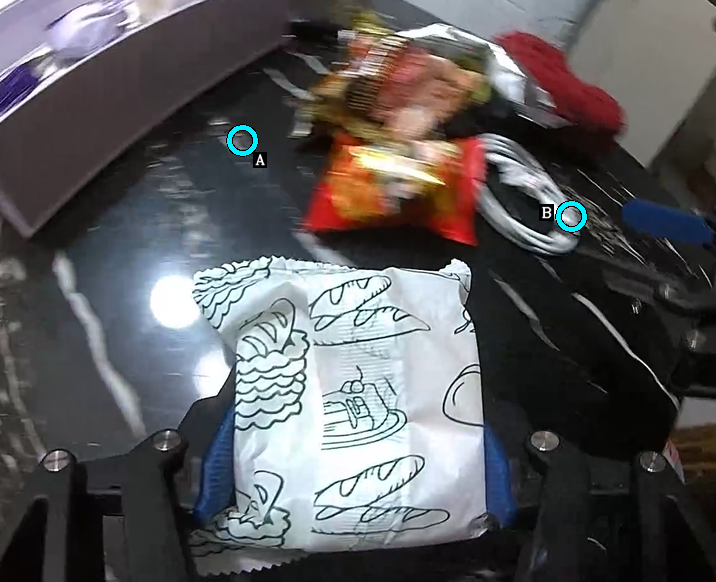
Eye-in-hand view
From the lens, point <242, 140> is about 18.2 centimeters away.
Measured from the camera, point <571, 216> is 17.8 centimeters away.
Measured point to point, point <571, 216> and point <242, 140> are 17.3 centimeters apart.
